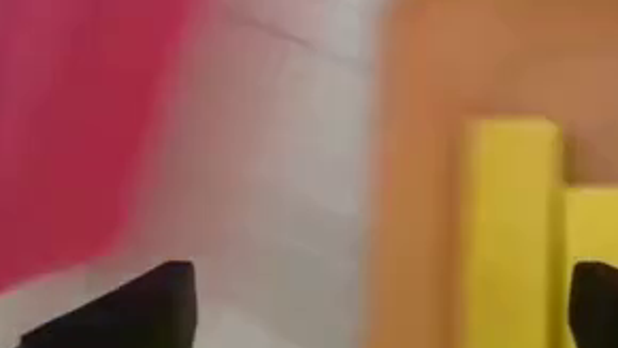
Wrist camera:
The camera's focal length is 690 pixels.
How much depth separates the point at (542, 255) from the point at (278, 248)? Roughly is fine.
7 cm
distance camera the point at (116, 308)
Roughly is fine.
8 cm
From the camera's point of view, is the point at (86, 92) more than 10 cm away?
yes
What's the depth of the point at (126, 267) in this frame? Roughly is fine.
27 cm
